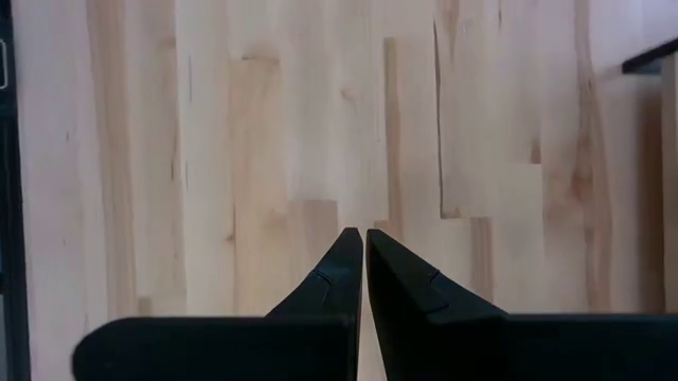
depth to the spot at pixel (493, 178): 0.292 meters
depth to the spot at pixel (274, 125): 0.293 meters
depth to the spot at pixel (612, 166): 0.290 meters
depth to the spot at pixel (407, 273): 0.074 meters
depth to the spot at pixel (649, 86): 0.288 meters
depth to the spot at pixel (61, 274): 0.299 meters
the spot at pixel (440, 18) depth estimate: 0.290 meters
